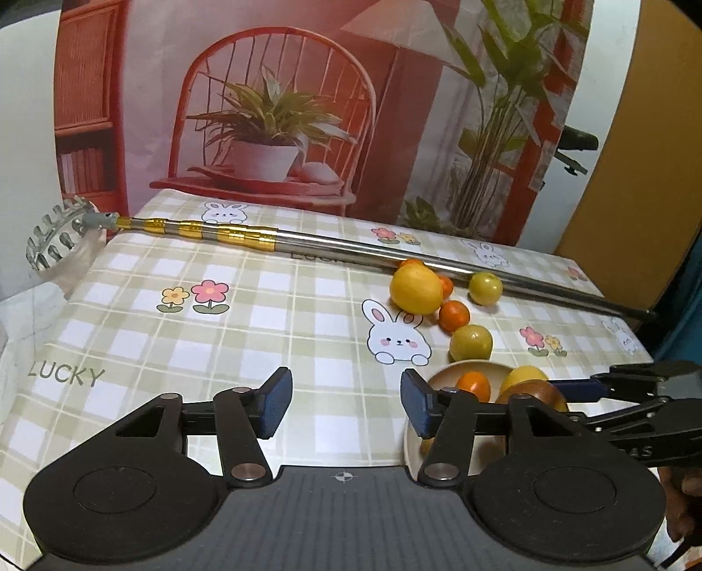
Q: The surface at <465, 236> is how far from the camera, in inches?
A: Approximately 32.4 in.
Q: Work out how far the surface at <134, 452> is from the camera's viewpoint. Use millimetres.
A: Around 57 mm.
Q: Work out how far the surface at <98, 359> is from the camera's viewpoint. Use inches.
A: I'd estimate 9.3 in.
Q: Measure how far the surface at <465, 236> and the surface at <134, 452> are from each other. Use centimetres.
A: Approximately 87.3 cm.
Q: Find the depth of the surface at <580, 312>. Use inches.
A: The surface at <580, 312> sits about 18.8 in away.
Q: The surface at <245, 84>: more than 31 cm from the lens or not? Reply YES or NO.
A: YES.
